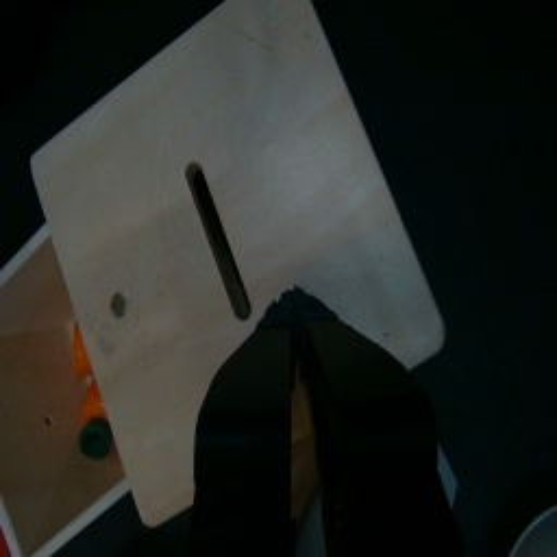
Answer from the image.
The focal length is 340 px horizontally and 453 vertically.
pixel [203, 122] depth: 12.2 cm
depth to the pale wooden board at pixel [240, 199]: 11.9 cm
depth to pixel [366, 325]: 11.3 cm
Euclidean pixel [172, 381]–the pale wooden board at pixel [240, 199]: 5.4 cm
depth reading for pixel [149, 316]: 12.3 cm
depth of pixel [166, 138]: 12.4 cm
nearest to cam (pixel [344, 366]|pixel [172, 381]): pixel [344, 366]
